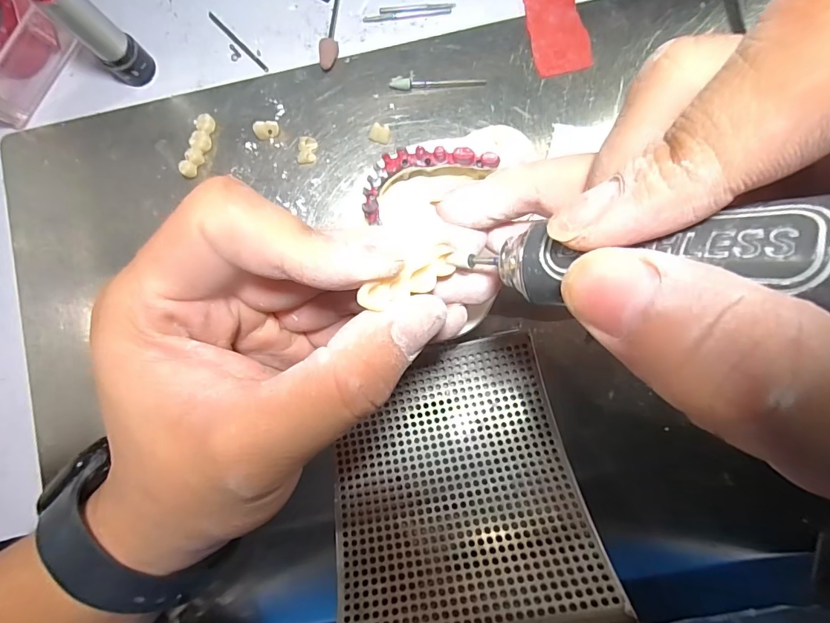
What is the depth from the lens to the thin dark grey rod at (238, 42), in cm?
22.2
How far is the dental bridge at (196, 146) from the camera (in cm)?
21.7
